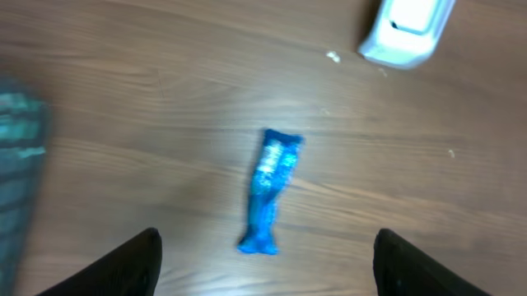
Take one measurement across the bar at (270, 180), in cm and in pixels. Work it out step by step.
Real span ≈ 18.1 cm
Opposite edges: (254, 253), (282, 133)
Span in the image = √((282 - 254)² + (253 - 133)²) = 123 px
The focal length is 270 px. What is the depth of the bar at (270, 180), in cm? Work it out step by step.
Depth = focal length × real span / span in the image = 270 × 18.1 / 123 = 39.7 cm
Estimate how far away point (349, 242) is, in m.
0.437
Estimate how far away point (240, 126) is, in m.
0.410
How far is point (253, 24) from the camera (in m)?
0.413
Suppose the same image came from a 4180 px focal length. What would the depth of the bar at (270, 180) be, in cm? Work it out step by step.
Depth = focal length × real span / span in the image = 4180 × 18.1 / 123 = 615.1 cm
